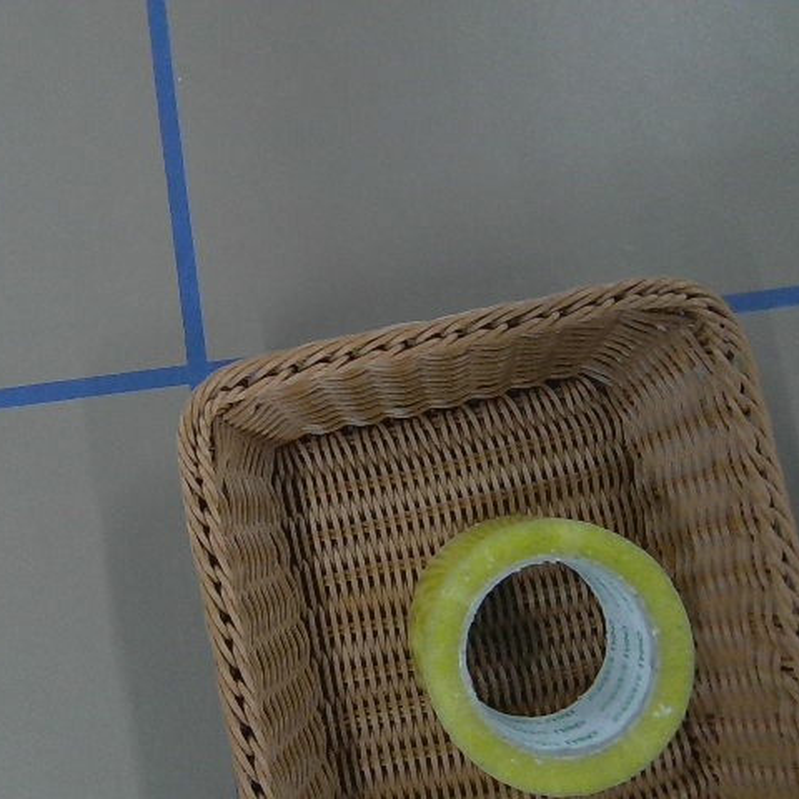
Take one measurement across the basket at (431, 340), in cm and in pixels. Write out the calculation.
True size ≈ 24.8 cm
Edges: (210, 637), (794, 526)
Size in the image = √((794 - 210)² + (637 - 526)²) = 594 px
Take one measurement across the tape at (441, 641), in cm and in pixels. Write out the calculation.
True size ≈ 11.5 cm
Edges: (413, 656), (693, 656)
Size in the image = 693 - 413 = 280 px
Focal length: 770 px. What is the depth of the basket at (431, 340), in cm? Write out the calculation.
Distance from the camera = focal length · true size / size in the image = 770 · 24.8 / 594 = 32.1 cm
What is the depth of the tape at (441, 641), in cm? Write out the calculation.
Distance from the camera = focal length · true size / size in the image = 770 · 11.5 / 280 = 31.6 cm
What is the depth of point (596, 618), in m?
0.372
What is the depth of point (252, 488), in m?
0.361
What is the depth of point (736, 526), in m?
0.334
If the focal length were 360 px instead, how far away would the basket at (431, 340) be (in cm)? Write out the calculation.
Distance from the camera = focal length · true size / size in the image = 360 · 24.8 / 594 = 15.0 cm
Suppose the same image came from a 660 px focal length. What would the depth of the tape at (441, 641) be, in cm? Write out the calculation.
Distance from the camera = focal length · true size / size in the image = 660 · 11.5 / 280 = 27.1 cm
